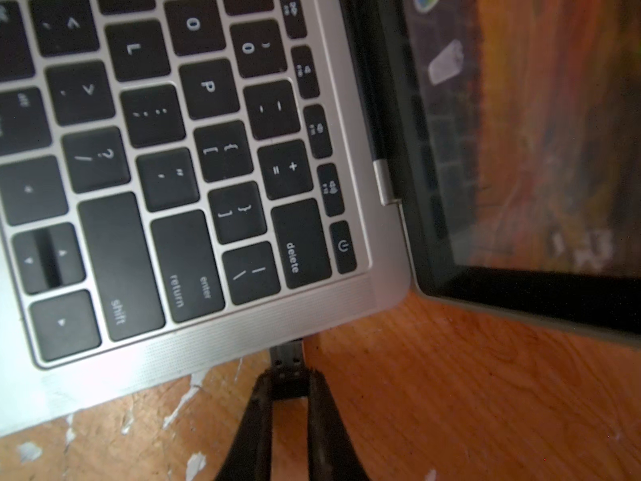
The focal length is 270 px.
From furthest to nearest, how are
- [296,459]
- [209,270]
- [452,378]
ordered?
[452,378] → [209,270] → [296,459]

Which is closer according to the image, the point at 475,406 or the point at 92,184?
the point at 92,184

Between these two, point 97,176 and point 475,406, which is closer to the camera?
point 97,176

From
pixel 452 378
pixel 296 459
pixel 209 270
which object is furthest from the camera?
pixel 452 378

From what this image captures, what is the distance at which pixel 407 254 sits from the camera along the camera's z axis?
10.3cm

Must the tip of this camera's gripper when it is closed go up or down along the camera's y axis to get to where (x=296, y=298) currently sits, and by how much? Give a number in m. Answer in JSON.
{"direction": "up", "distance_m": 0.030}

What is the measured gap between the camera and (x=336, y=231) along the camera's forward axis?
95 millimetres

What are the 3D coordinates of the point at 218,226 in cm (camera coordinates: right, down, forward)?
(-3.3, -0.4, 8.4)

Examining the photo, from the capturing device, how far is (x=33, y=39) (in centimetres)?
6.7

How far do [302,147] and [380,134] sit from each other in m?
0.029

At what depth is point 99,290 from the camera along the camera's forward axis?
0.074 meters

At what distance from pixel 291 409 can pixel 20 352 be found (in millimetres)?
80

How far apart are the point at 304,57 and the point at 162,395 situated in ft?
0.387

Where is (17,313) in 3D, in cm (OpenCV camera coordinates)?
(-8.7, 2.0, 6.9)

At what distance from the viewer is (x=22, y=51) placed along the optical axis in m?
0.067

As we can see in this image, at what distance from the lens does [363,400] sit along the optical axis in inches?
4.27

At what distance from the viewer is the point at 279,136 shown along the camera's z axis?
0.290ft

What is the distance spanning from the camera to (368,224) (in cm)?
9.8

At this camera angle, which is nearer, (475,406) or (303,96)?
(303,96)

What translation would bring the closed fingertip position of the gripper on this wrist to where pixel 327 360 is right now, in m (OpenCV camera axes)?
(0.012, -0.006, 0.009)

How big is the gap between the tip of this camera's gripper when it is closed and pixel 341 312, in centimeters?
3.0

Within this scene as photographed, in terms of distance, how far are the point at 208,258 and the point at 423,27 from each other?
3.52 inches

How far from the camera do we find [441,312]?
118 millimetres

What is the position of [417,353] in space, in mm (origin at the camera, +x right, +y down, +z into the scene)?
(38, 42, 115)

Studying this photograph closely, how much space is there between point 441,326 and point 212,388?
0.303ft

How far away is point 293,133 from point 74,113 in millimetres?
66

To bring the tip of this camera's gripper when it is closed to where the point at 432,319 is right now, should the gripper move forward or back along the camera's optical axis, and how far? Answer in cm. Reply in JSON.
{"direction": "forward", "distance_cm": 2.1}
